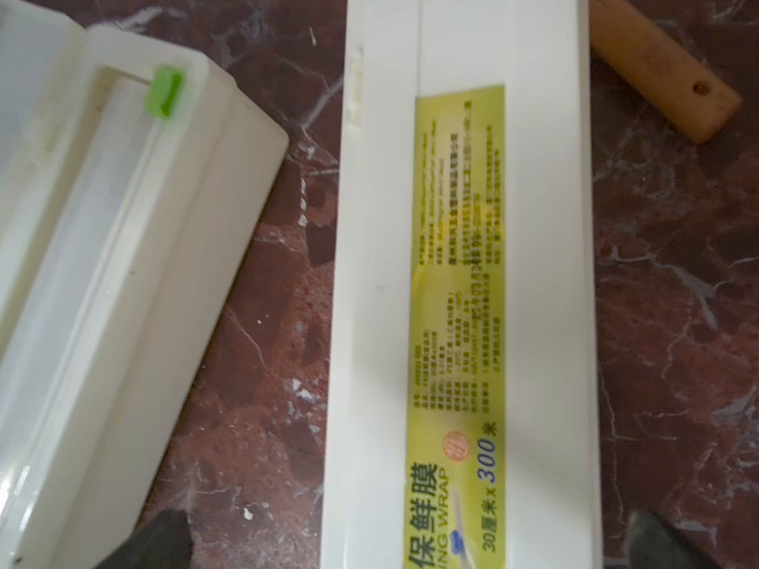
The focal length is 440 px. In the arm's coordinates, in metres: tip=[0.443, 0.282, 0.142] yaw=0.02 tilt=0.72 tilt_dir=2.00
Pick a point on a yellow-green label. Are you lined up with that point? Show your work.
Yellow-green label: at (454, 507)
Spot straight below the gripper: (448, 485)
Offset right in the image ≈ 0.002 m
Offset up in the image ≈ -0.006 m
Image right, in the arm's axes = (cos(yaw), sin(yaw)) = (cos(0.02), sin(0.02)) = (1.000, 0.020)
Image up, in the arm's axes = (-sin(yaw), cos(yaw)) = (-0.020, 1.000)
Move = offset right × image right + offset up × image up = 0.002 × (1.000, 0.020) + (-0.006) × (-0.020, 1.000) = (0.002, -0.006) m
Goal = tip + move = (0.443, 0.282) + (0.002, -0.006) = (0.445, 0.276) m
Length of the move = √(0.002² + (-0.006)²) = 0.006 m
Lined up (within 0.02 m)? 0.006 < 0.02, so yes
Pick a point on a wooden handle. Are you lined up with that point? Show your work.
Wooden handle: at (638, 50)
Spot straight below the gripper: (448, 485)
Offset right in the image ≈ 0.072 m
Offset up in the image ≈ 0.162 m
Image right, in the arm's axes = (cos(yaw), sin(yaw)) = (cos(0.02), sin(0.02)) = (1.000, 0.020)
Image up, in the arm's axes = (-sin(yaw), cos(yaw)) = (-0.020, 1.000)
Move = offset right × image right + offset up × image up = 0.072 × (1.000, 0.020) + 0.162 × (-0.020, 1.000) = (0.069, 0.163) m
Goal = tip + move = (0.443, 0.282) + (0.069, 0.163) = (0.512, 0.445) m
Length of the move = √(0.069² + 0.163²) = 0.177 m
Lined up (within 0.02 m)? 0.177 ≥ 0.02, so no
